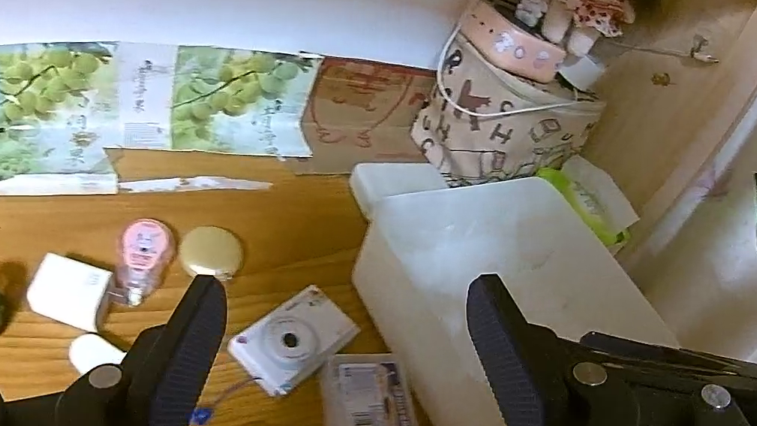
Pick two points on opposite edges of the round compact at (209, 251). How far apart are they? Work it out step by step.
Physical span ≈ 5.3 cm
Endpoints: (179, 246), (242, 257)
Span in the image = √((242 − 179)² + (257 − 246)²) = 64 px
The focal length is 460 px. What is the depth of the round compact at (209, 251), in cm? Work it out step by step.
Distance from the camera = focal length × physical span / span in the image = 460 × 5.3 / 64 = 38.1 cm
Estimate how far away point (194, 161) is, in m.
0.459
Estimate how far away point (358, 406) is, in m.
0.281
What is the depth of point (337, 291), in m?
0.394
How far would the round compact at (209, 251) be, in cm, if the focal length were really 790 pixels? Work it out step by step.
Distance from the camera = focal length × physical span / span in the image = 790 × 5.3 / 64 = 65.4 cm
